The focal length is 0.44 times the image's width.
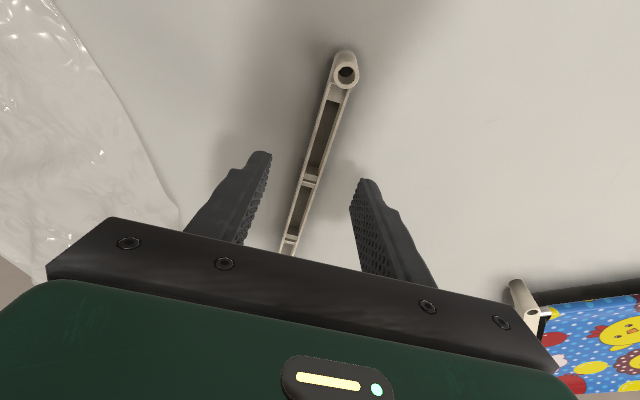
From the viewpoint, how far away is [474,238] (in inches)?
11.31

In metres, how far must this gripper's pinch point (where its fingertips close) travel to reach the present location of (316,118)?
0.062

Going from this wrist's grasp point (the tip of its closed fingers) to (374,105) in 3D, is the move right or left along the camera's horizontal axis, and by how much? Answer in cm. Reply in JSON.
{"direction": "right", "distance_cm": 4.4}

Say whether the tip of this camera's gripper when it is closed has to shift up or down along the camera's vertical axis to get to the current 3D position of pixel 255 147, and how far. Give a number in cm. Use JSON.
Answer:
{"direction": "up", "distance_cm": 3.2}

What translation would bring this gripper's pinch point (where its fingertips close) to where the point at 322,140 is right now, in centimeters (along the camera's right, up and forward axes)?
(0.7, 3.6, 4.5)

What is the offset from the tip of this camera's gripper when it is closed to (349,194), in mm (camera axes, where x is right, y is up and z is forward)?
(31, -6, 77)

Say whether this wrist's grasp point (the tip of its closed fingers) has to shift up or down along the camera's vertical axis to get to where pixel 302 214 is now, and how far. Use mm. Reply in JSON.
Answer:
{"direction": "down", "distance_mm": 24}

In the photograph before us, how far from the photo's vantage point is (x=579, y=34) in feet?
0.594

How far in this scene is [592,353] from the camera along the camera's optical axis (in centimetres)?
35.7

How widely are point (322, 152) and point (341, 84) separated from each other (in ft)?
0.237

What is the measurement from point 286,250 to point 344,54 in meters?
0.198

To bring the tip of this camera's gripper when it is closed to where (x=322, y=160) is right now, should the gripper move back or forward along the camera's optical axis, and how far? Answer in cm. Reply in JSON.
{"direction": "forward", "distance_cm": 4.7}

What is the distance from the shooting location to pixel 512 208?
0.263m

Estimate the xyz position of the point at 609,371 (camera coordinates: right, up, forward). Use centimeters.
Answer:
(37.5, -22.2, 38.0)

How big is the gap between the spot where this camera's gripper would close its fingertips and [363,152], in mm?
71

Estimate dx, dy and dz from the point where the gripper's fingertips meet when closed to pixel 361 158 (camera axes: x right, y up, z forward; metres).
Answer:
(0.039, 0.023, 0.055)

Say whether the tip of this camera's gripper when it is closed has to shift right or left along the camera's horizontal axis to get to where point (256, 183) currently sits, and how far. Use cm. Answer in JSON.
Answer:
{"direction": "left", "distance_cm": 2.4}

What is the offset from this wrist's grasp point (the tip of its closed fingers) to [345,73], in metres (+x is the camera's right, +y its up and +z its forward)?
(0.021, 0.068, -0.003)

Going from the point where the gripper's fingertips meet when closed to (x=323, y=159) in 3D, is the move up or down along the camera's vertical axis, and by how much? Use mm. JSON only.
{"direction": "up", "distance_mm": 20}
